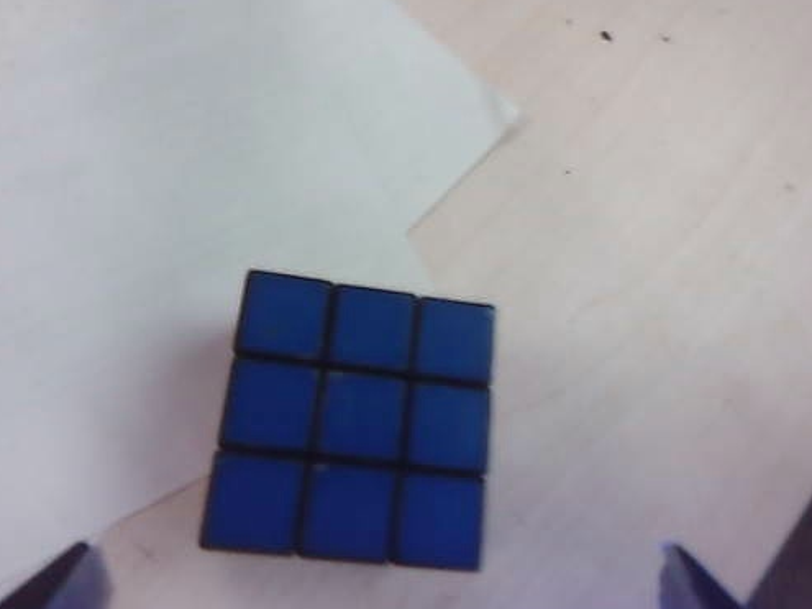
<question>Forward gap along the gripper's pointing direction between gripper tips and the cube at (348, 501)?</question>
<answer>About 43 millimeters, forward only.</answer>
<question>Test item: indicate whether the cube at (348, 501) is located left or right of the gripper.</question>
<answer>Easy: left.</answer>
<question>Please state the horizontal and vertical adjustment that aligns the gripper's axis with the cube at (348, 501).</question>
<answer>It's 11 millimeters to the left and 37 millimeters down in the gripper's frame.</answer>
